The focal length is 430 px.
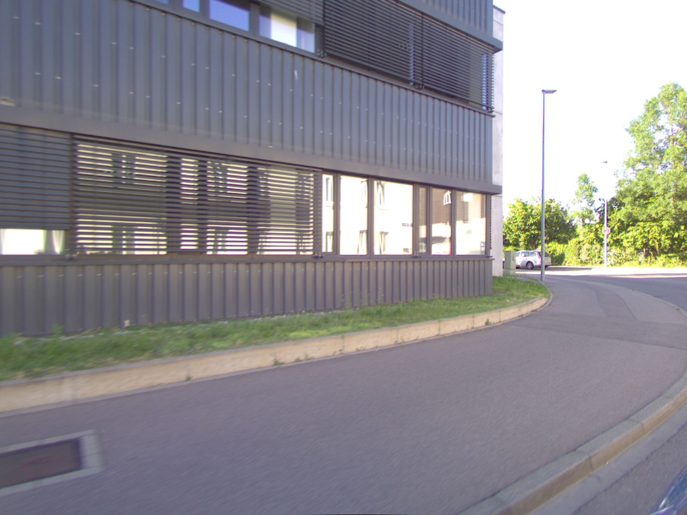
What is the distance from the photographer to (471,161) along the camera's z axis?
1027 cm

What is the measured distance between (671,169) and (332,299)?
32.0 meters

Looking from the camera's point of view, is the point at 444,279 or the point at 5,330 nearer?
the point at 5,330

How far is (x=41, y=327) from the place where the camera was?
18.2 feet

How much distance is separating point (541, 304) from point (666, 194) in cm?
2995

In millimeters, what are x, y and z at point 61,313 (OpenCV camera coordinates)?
(-3622, 693, 5659)

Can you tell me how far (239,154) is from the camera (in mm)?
6798

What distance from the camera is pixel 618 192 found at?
110 ft

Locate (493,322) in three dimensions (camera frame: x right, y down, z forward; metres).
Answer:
(2.87, 1.19, 8.04)

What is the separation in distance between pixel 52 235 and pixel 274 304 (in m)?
3.23

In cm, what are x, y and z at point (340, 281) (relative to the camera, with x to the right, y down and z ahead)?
(-6, 44, 808)

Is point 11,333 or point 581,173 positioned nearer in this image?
point 11,333

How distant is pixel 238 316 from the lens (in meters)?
6.98

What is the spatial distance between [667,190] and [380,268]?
3220 cm

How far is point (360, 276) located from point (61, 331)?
4838 millimetres

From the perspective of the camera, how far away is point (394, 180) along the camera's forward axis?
8874mm

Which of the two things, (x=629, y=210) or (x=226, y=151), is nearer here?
(x=226, y=151)

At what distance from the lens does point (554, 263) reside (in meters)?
38.4

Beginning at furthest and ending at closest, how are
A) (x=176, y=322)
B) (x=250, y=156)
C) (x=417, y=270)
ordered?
(x=417, y=270), (x=250, y=156), (x=176, y=322)

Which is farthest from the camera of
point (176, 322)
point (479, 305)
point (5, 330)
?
point (479, 305)

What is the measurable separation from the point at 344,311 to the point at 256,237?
2.05 meters

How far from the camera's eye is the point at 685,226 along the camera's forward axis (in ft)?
99.4

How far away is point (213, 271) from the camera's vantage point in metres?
6.75
